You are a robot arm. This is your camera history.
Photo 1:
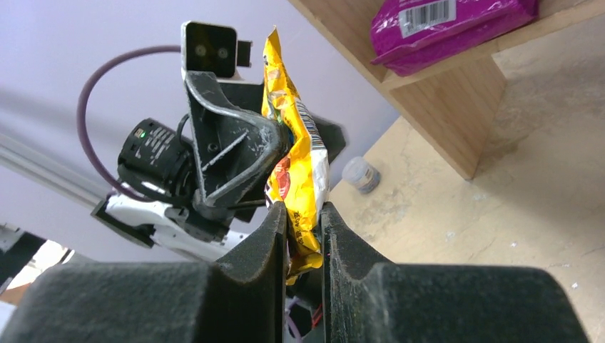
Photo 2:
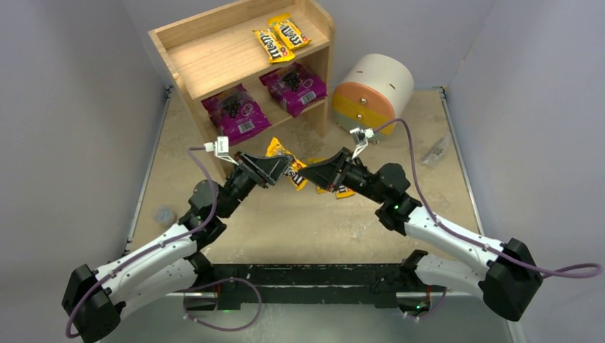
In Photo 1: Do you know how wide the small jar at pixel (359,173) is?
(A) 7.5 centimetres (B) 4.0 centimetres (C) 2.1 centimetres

A

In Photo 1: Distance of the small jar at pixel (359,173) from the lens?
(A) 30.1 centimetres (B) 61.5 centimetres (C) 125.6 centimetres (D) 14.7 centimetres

B

